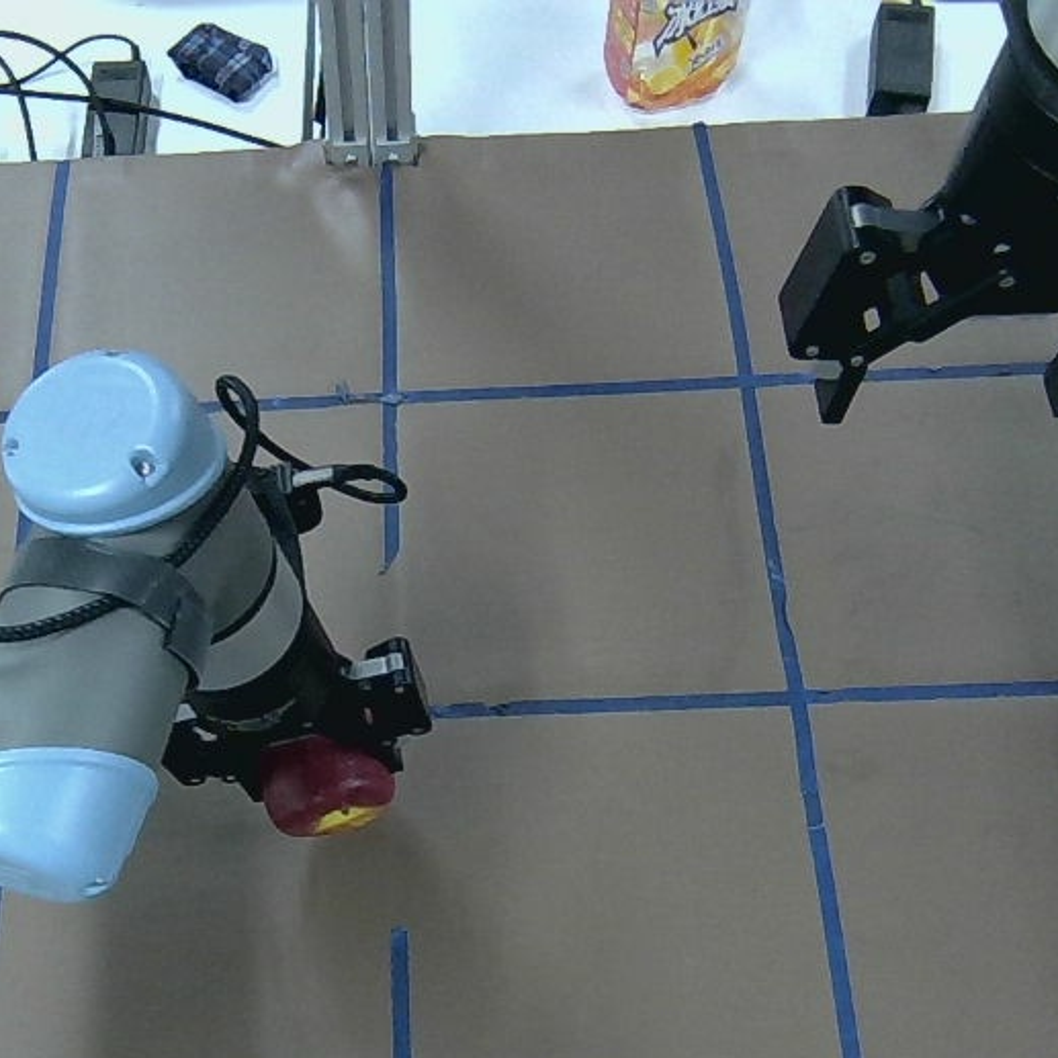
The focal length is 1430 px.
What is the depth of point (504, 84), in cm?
120.9
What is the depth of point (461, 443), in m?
0.960
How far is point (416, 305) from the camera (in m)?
1.010
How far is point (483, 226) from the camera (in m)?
1.040
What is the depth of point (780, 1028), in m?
0.793
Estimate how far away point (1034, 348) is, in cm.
96.4
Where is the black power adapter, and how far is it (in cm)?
(897, 82), 112.9 cm
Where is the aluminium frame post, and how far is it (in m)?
(359, 72), 0.992 m
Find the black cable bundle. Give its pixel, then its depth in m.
(19, 82), 1.214 m
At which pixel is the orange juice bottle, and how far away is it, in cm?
(659, 54), 114.4 cm
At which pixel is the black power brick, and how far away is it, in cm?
(123, 113), 117.8 cm
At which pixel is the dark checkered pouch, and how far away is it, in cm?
(222, 60), 120.6 cm
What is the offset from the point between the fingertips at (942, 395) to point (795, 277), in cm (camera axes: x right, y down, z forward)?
-7.7, -2.7, -6.2
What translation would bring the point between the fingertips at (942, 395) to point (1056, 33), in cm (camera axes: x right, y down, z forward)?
-3.7, -6.0, -17.0
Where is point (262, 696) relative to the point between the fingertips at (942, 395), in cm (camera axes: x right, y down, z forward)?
-27.6, 11.8, 7.4
